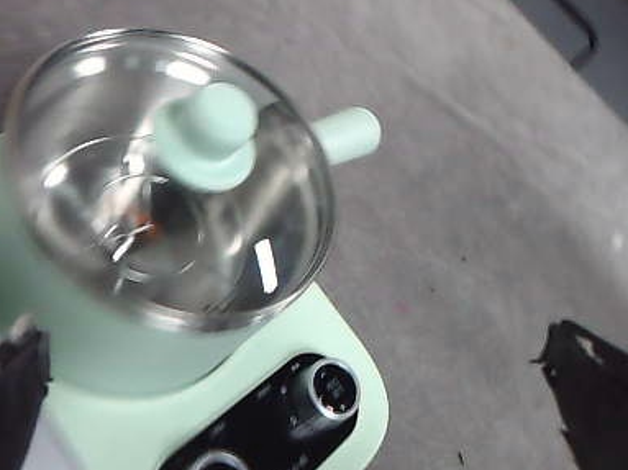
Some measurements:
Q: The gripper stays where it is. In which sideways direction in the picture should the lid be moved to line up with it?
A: right
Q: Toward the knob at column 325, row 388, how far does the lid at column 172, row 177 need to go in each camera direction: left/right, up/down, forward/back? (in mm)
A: 69 mm to the right, 113 mm down, 71 mm forward
